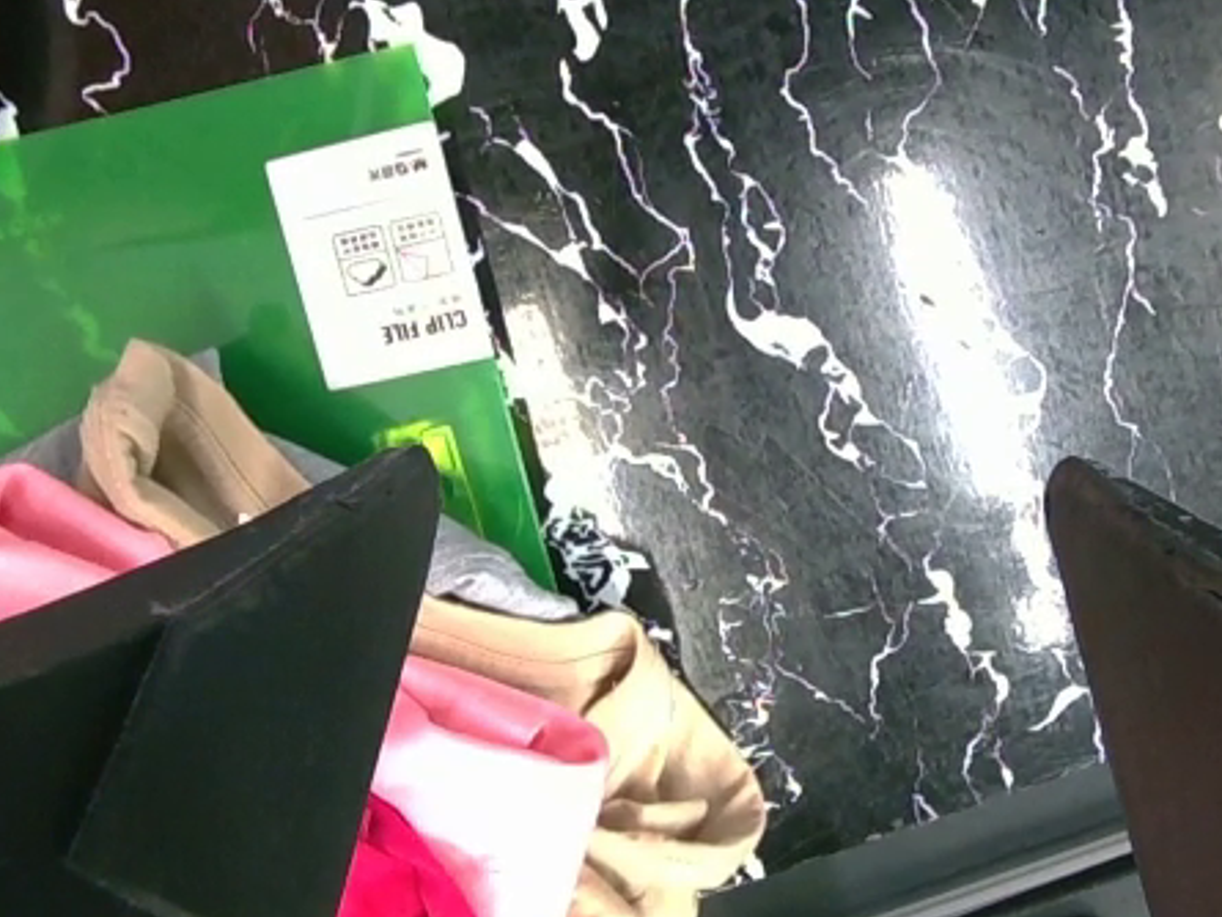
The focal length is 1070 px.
Question: Would the white label at (x=363, y=204) go between two walls 2 centimeters apart?
Answer: No.

Question: Work out which of the cloth at (x=492, y=772) and the green packet at (x=89, y=237) is closer to the camera.
Answer: The cloth.

Question: How far is the cloth at (x=492, y=772) away from the white label at (x=363, y=204) in centimeters? Round it.
Answer: 16 centimeters.

Question: How far away does the white label at (x=363, y=204) sit from the point where this was shot in centimeters? Round it.
Answer: 31 centimeters.

